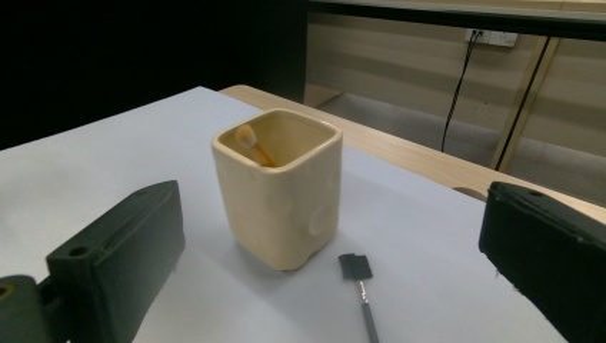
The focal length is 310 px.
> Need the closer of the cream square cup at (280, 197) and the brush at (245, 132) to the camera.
The brush
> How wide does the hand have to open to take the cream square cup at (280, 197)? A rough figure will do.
10 cm
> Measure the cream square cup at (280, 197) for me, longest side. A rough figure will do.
14 cm
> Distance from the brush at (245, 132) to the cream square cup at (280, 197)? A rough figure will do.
6 cm
